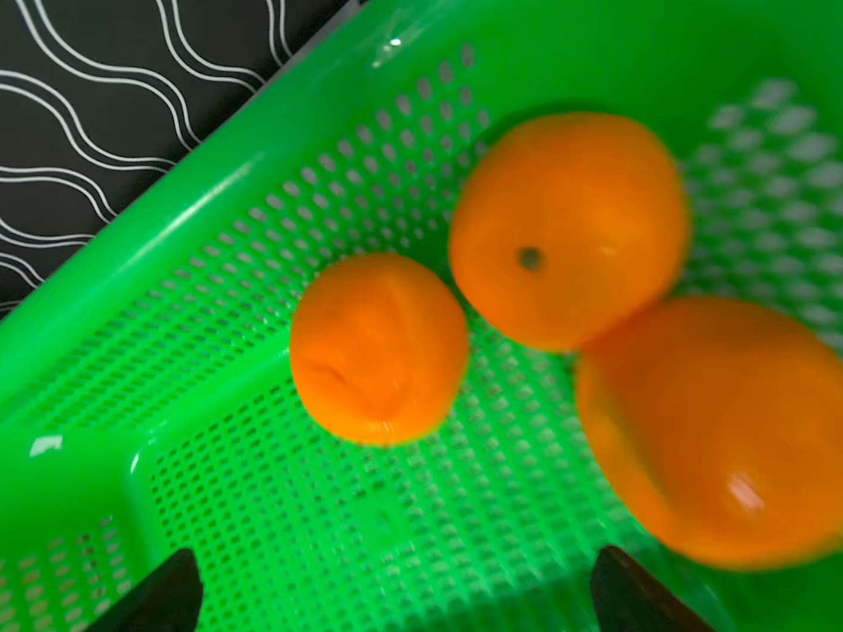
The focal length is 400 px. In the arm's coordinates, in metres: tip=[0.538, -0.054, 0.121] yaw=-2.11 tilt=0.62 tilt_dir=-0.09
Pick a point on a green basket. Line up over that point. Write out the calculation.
Green basket: at (116, 437)
Spot straight below the gripper: (462, 483)
Gap right in the image ≈ -0.189 m
Gap up in the image ≈ 0.014 m
Image right, in the arm's axes = (cos(yaw), sin(yaw)) = (cos(-2.11), sin(-2.11)) = (-0.513, -0.858)
Image up, in the arm's axes = (-sin(yaw), cos(yaw)) = (0.858, -0.513)
Move = gap right × image right + gap up × image up = -0.189 × (-0.513, -0.858) + 0.014 × (0.858, -0.513) = (0.109, 0.155) m
New position = tip + move = (0.538, -0.054) + (0.109, 0.155) = (0.647, 0.101) m
Length of the move = √(0.109² + 0.155²) = 0.189 m
Lined up already (within 0.02 m)? 0.189 ≥ 0.02, so no
